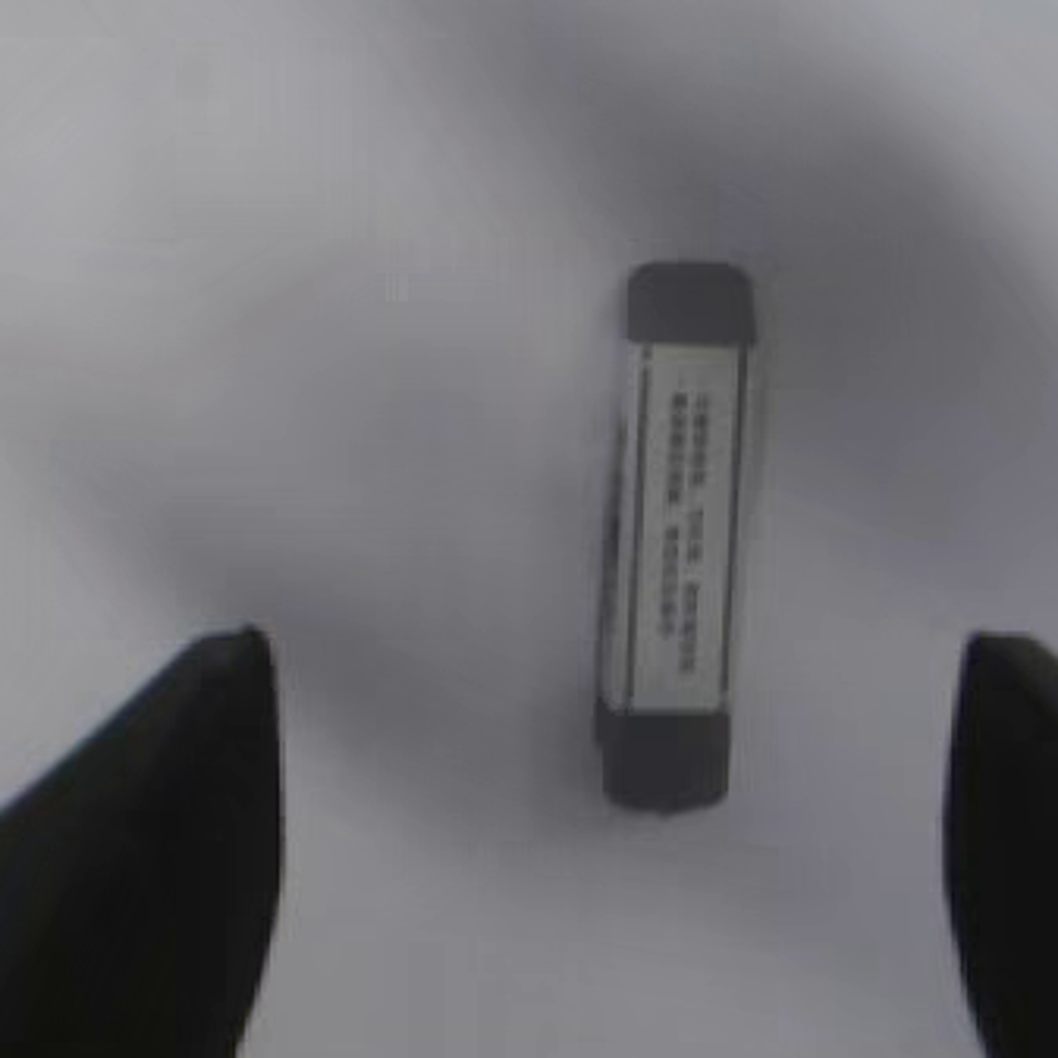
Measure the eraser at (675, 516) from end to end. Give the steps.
True size: about 6.8 cm
Opposite edges: (657, 811), (691, 263)
Size in pixels = sqrt((691 - 657)^2 + (811 - 263)^2) = 549 px
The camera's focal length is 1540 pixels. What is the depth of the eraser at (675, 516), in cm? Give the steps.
Depth = focal length * true size / size in pixels = 1540 * 6.8 / 549 = 19.1 cm
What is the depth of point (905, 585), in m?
0.20
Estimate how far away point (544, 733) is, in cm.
19.7
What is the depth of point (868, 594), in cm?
19.9
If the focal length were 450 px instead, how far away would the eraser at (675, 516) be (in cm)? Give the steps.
Depth = focal length * true size / size in pixels = 450 * 6.8 / 549 = 5.6 cm
